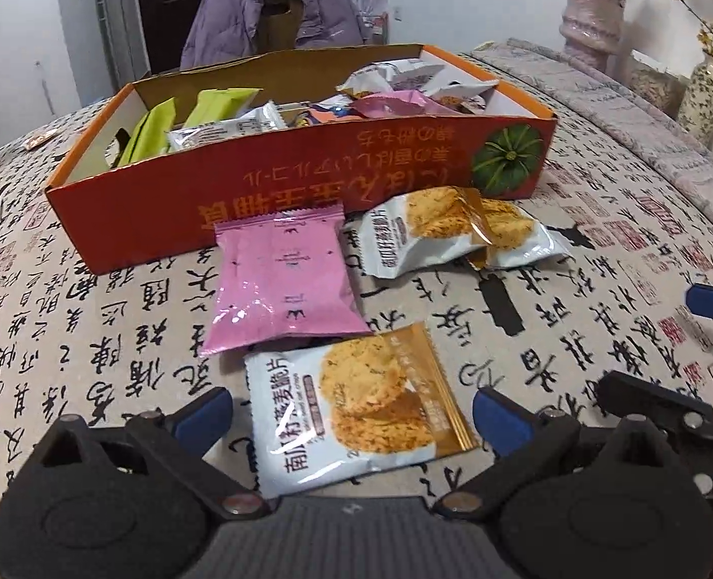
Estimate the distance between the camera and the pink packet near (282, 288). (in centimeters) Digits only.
17.1
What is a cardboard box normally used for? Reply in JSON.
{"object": "cardboard box", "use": "holding and storing items"}
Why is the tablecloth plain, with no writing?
It isn't plain; it's covered in writing.
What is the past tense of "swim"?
Swam
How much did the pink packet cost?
I can't tell its price from the photo.
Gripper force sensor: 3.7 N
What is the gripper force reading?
The gripper force reading is 3.7 N.
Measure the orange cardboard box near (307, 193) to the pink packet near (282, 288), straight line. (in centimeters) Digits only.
6.8
